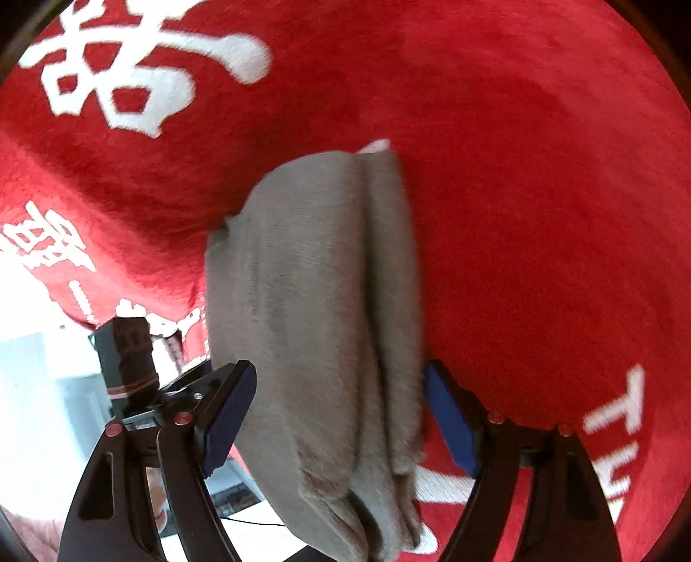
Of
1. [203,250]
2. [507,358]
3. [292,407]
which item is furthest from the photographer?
[203,250]

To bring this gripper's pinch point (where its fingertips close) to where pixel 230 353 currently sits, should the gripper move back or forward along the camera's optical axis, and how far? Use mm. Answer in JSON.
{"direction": "forward", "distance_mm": 82}

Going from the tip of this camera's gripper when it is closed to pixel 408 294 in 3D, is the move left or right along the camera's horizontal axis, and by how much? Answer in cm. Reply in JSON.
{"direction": "right", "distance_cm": 2.8}

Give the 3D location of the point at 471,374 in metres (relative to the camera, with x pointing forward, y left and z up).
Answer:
(0.102, -0.057, -0.035)

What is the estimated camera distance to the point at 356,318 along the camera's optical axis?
0.352ft

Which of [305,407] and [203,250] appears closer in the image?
[305,407]

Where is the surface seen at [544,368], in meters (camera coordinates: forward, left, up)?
(0.080, -0.081, -0.030)

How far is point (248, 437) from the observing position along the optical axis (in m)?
0.17

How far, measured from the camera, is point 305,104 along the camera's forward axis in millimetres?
138

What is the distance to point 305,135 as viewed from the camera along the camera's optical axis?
16.6 centimetres

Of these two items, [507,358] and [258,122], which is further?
[258,122]

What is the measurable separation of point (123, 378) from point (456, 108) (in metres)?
0.30

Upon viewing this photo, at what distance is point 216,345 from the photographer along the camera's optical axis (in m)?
0.23

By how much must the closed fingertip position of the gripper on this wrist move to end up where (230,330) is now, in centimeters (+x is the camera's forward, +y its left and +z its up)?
(8.3, 9.5, 0.5)

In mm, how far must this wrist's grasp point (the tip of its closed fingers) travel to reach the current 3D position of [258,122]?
158

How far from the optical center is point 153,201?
18.1 cm

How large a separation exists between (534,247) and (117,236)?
1.142 feet

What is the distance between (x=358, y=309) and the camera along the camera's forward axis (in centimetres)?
10.9

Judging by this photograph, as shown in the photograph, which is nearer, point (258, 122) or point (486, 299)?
point (486, 299)

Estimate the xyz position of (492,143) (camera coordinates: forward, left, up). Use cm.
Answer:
(8.7, -6.5, 6.4)

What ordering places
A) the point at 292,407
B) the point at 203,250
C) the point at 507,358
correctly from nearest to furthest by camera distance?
the point at 507,358
the point at 292,407
the point at 203,250

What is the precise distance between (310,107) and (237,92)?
50mm

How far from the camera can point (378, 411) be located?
0.11 m

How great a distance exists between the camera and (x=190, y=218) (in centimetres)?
22.8

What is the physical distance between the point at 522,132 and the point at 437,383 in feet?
0.36

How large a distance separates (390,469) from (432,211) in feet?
0.40

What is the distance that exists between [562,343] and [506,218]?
55 millimetres
